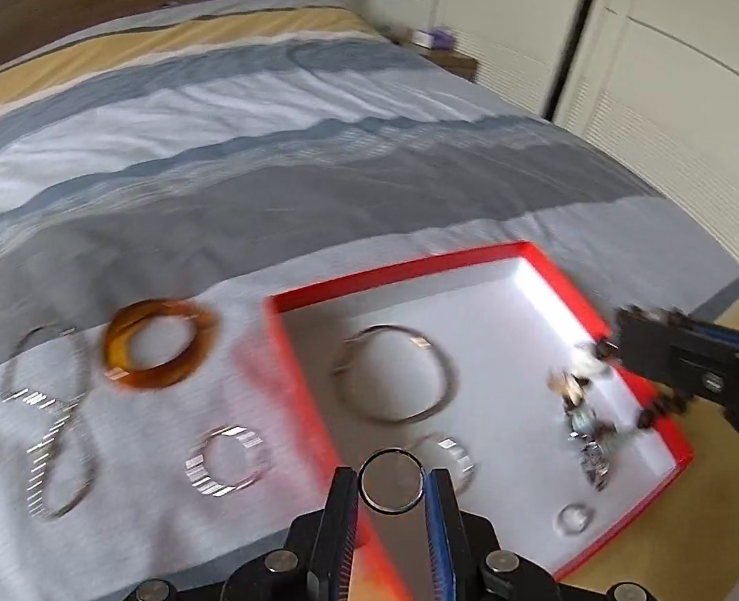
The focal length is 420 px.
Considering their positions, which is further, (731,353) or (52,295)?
(52,295)

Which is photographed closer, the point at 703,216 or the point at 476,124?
the point at 476,124

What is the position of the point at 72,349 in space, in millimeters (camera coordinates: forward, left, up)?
(240, 206, -24)

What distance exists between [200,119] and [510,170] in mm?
427

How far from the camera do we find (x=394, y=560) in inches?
7.01

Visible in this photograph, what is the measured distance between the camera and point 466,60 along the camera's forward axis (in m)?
1.58

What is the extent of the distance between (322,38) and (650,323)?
1211mm

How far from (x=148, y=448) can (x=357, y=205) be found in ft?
0.89

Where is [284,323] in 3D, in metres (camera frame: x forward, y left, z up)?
(0.256, 0.052, -0.014)

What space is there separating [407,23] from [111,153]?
1762mm

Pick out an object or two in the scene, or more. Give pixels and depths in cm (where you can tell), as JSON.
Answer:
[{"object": "small dark ring", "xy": [392, 480]}, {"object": "smaller sparkly bangle", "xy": [450, 461]}, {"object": "beads", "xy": [583, 399], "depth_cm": 25.7}, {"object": "silver chain necklace", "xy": [49, 425]}, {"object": "red box", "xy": [312, 392]}, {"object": "large silver bangle", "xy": [392, 377]}]

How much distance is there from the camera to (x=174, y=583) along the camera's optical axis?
15.2 cm

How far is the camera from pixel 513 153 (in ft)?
1.77

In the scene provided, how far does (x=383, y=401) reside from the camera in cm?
24.3

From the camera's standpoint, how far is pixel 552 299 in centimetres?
30.2

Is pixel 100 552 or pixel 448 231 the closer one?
pixel 100 552

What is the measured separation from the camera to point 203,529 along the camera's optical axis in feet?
0.57

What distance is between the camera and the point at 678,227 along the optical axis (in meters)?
0.50
